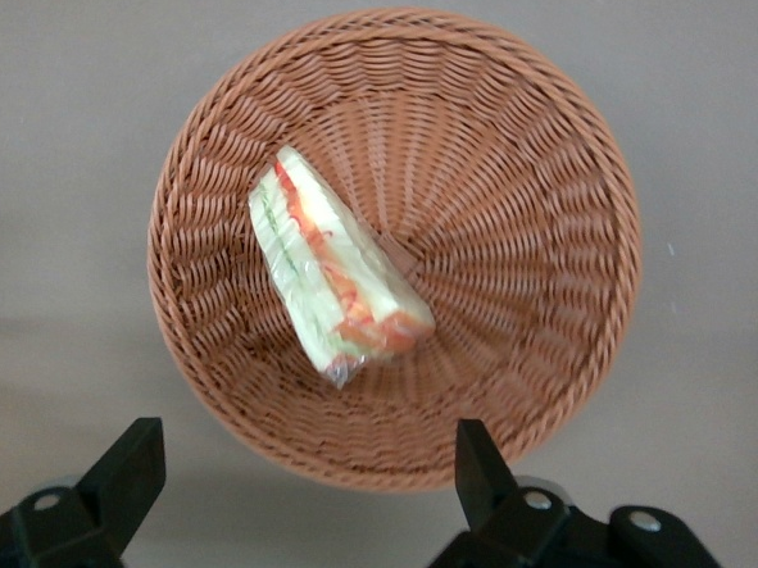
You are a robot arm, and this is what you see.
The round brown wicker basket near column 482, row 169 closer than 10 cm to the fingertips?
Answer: No
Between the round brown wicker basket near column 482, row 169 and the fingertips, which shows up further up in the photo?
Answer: The round brown wicker basket near column 482, row 169
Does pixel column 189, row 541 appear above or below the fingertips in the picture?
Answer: Below
